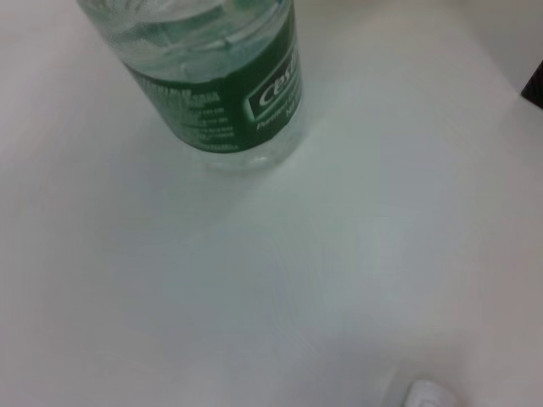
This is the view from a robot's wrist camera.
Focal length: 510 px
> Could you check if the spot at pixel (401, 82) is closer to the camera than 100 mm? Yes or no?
No
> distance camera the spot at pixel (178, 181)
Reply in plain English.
231 mm.
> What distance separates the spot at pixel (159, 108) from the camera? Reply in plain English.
About 187 mm from the camera.
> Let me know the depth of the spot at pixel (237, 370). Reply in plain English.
Depth: 203 mm.
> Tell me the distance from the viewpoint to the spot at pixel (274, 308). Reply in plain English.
The camera is 209 mm from the spot at pixel (274, 308).
